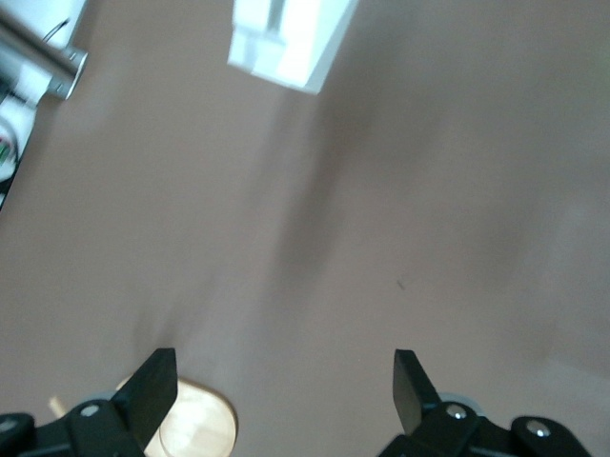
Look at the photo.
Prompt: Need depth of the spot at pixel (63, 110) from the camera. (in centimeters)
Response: roughly 62.7 cm

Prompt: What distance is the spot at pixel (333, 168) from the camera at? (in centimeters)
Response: roughly 63.0 cm

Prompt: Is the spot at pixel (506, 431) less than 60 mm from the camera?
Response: nope

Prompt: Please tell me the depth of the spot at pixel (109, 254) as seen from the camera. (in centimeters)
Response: roughly 62.6 cm

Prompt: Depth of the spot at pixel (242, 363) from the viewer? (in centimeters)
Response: roughly 62.6 cm

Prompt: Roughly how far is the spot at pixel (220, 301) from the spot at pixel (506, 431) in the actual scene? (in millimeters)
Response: roughly 564 mm

